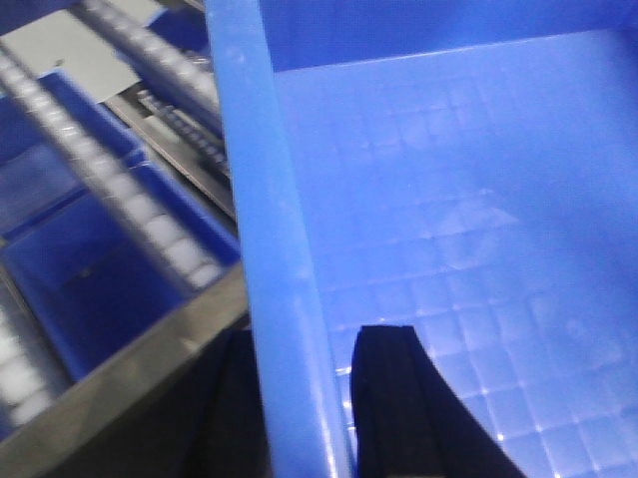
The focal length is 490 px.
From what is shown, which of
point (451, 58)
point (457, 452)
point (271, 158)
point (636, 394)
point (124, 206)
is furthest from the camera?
point (124, 206)

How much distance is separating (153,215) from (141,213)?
0.012m

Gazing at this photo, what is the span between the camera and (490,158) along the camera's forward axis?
312 mm

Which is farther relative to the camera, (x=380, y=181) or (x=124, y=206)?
(x=124, y=206)

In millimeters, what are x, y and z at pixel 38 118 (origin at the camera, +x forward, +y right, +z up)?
(599, -346, 149)

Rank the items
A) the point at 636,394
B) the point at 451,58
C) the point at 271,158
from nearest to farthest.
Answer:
the point at 271,158 < the point at 636,394 < the point at 451,58

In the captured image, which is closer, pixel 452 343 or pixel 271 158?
pixel 271 158

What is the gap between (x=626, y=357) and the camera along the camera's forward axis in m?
0.261

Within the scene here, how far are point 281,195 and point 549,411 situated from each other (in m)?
0.204

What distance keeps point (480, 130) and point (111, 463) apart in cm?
30.2

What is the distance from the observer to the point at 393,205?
0.292m

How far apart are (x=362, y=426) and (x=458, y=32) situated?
0.311 m

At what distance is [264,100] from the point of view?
0.461 feet

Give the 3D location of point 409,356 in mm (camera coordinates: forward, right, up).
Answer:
(96, 17, -23)

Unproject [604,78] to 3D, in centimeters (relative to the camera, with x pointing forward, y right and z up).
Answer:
(34.3, 19.7, 11.1)

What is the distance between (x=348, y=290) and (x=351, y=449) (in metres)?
0.174

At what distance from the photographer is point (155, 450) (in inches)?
2.86

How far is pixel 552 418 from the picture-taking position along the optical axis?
0.253 metres

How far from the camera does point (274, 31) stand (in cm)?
28.9

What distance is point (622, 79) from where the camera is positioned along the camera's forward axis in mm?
342

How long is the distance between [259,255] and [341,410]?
0.040 metres

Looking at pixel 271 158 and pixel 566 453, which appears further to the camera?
pixel 566 453

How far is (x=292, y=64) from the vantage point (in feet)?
1.058
